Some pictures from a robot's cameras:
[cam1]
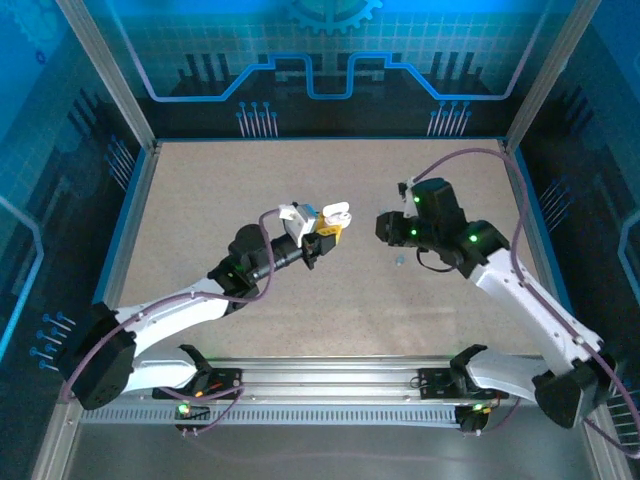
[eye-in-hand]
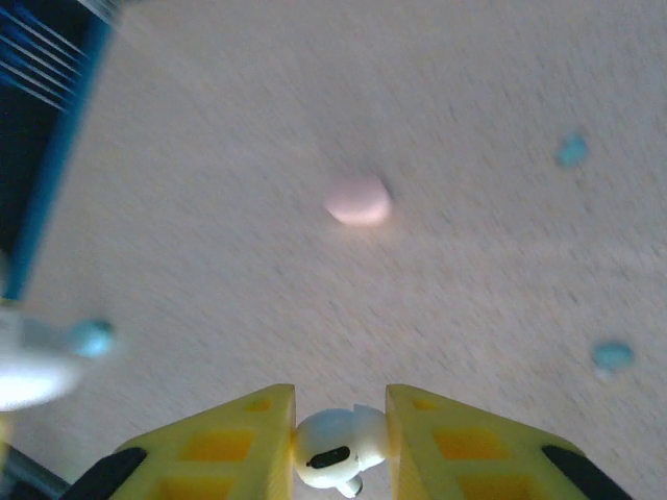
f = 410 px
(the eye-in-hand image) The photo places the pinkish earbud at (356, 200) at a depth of 35 cm.
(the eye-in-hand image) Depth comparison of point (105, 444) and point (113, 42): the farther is point (113, 42).
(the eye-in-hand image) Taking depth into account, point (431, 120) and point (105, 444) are 49 cm apart.
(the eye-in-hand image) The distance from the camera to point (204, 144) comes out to 50 cm.
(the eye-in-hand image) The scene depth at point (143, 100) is 59 cm.
